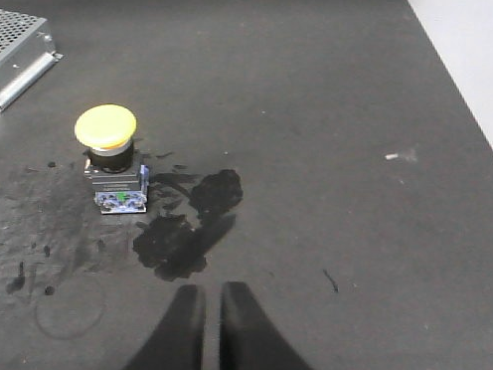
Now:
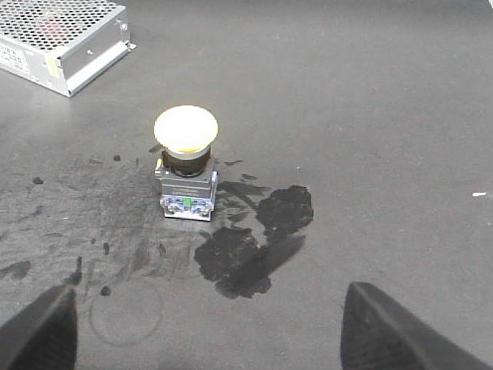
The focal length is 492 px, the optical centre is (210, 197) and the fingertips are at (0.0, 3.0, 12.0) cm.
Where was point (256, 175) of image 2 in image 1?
[187, 164]
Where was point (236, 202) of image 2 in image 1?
[169, 192]
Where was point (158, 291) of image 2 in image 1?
[100, 284]
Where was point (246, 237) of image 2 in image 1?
[180, 222]
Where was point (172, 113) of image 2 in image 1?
[91, 114]
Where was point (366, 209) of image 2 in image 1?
[290, 183]
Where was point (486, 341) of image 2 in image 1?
[403, 287]
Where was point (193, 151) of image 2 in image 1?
[115, 147]
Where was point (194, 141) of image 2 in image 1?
[114, 138]
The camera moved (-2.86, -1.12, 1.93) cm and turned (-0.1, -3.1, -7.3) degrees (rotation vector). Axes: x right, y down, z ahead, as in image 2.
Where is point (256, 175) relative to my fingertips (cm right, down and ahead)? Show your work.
Match in image 1: (187, 164)
Lens distortion: small
Without the rotation = (187, 164) rotated by (0.1, 3.1, 7.3) degrees = (218, 162)
Parallax in x = 218 - 256 = -38 px
Pixels from centre = 218 - 210 = 8 px
Depth = (focal length × move right - pixels from centre × move ahead) / parallax = (492 × (-2.86) - 8 × 1.93) / (-38) = (-1407.12 - 15.44) / (-38) = -1422.56 / (-38) = 37.4 cm
Right of the camera = (x - centre x) × depth / focal length = (256 - 210) × 37.4 / 492 = 3.5 cm
Down from the camera = (y - centre y) × depth / focal length = (175 - 197) × 37.4 / 492 = -1.7 cm
Offset = (right, down, depth) - fingertips = (3.5, -1.7, 37.4) - (0.0, 3.0, 12.0) = (3.5, -4.7, 25.4) cm
Between the fingers? no
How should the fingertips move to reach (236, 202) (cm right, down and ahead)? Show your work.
Match in image 1: (169, 192)
Lens distortion: small
Without the rotation = (169, 192) rotated by (0.1, 3.1, 7.3) degrees = (197, 188)
Parallax in x = 197 - 236 = -39 px
Pixels from centre = 197 - 210 = -13 px
Depth = (focal length × move right - pixels from centre × move ahead) / parallax = (492 × (-2.86) - (-13) × 1.93) / (-39) = (-1407.12 - (-25.09)) / (-39) = -1382.03 / (-39) = 35.4 cm
Right of the camera = (x - centre x) × depth / focal length = (236 - 210) × 35.4 / 492 = 1.9 cm
Down from the camera = (y - centre y) × depth / focal length = (202 - 197) × 35.4 / 492 = 0.4 cm
Offset = (right, down, depth) - fingertips = (1.9, 0.4, 35.4) - (0.0, 3.0, 12.0) = (1.9, -2.6, 23.4) cm
Between the fingers? no
